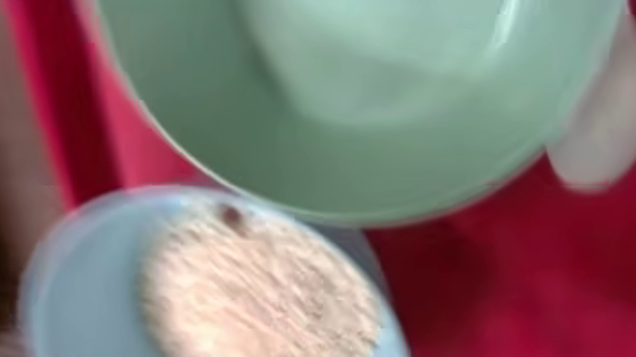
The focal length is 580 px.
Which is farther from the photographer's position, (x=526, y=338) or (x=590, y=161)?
(x=526, y=338)

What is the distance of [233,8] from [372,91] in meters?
0.05

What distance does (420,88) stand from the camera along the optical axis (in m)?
0.18

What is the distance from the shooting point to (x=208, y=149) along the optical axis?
16.1 centimetres

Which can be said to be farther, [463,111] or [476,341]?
[476,341]

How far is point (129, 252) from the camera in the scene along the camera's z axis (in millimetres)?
205

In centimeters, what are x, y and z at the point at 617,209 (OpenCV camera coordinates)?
(10.0, 1.0, 18.4)

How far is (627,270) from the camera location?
0.624 ft

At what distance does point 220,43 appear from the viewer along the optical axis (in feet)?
0.59

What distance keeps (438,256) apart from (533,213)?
36mm

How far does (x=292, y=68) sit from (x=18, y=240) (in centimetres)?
13.4

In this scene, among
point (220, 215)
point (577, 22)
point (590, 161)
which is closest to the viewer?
point (577, 22)

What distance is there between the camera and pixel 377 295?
17.2cm

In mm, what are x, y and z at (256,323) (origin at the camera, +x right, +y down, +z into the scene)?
(-22, 53, 212)

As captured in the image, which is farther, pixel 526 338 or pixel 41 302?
pixel 526 338

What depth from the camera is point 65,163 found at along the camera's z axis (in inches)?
8.00

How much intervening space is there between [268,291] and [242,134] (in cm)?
6.5

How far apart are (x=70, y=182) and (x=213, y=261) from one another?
54 mm

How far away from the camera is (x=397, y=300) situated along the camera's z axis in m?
0.21

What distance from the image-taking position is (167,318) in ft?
0.73

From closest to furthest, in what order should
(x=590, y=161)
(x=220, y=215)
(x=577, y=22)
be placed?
(x=577, y=22) < (x=590, y=161) < (x=220, y=215)

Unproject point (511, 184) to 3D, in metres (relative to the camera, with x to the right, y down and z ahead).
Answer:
(0.065, 0.002, 0.188)

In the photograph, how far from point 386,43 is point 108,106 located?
97 mm
